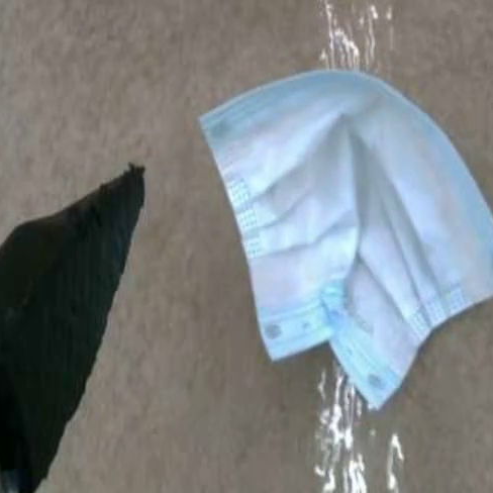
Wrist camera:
| required jaw opening for the pale blue pleated face mask | 10.2 centimetres |
| the pale blue pleated face mask depth (from camera) | 22.1 centimetres |
